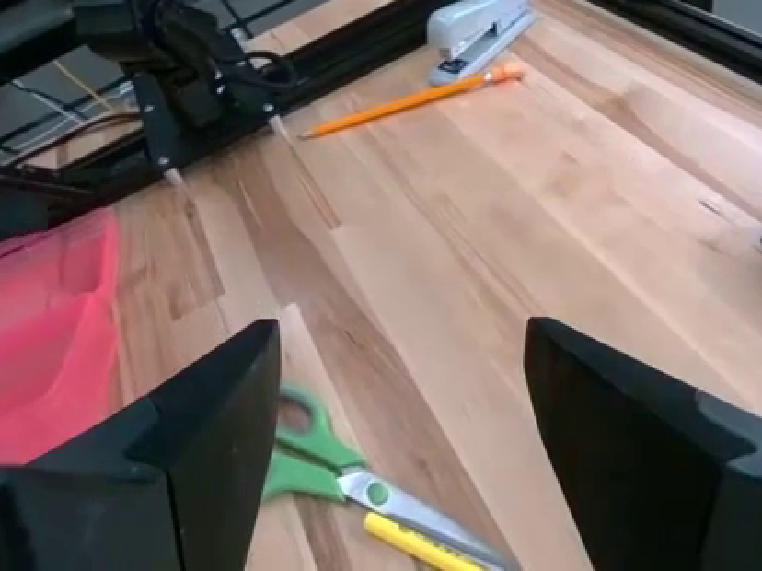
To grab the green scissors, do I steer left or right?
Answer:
left
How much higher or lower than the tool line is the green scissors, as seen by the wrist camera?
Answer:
down by 17.5 cm
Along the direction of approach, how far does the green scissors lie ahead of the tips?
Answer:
15.7 cm
